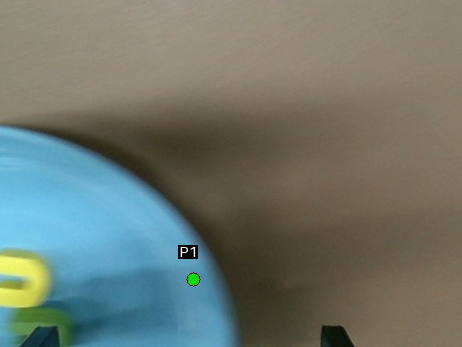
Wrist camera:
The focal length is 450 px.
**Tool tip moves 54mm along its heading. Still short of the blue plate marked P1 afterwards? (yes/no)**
no

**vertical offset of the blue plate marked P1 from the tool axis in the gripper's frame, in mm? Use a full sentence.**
In the gripper frame, the vertical correction needed to align with the blue plate marked P1 is 14mm up.

